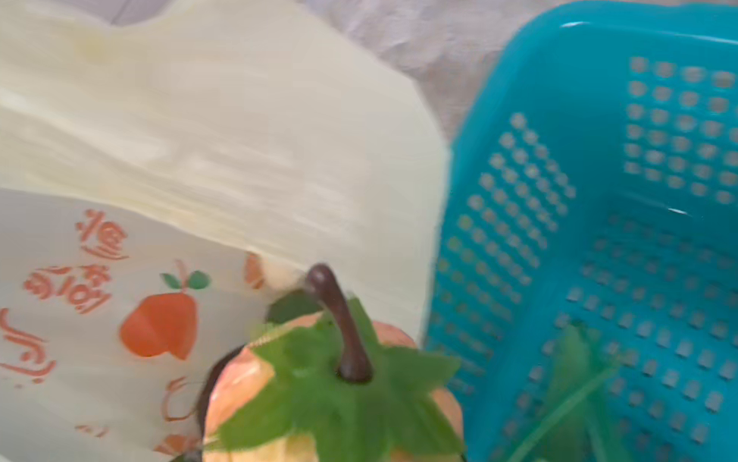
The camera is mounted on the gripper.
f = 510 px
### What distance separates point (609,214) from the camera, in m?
0.293 m, roughly.

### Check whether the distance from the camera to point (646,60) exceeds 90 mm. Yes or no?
yes

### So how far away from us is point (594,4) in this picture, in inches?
It's about 8.5 in away.

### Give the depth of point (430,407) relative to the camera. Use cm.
About 8.2 cm from the camera.

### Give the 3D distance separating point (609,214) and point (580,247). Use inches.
Straight line: 1.0 in.

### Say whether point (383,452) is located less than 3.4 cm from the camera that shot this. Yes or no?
no

